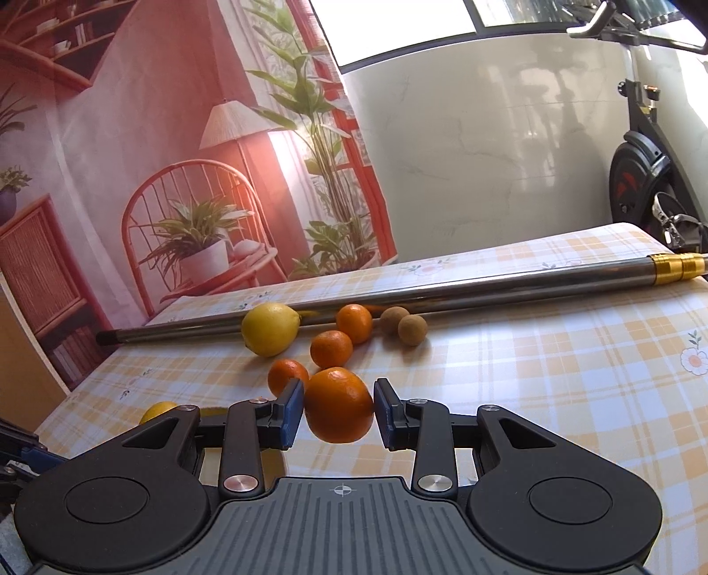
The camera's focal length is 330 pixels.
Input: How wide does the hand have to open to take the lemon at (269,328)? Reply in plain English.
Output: 5.5cm, roughly.
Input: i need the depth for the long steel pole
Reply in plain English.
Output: 31.5cm from the camera.
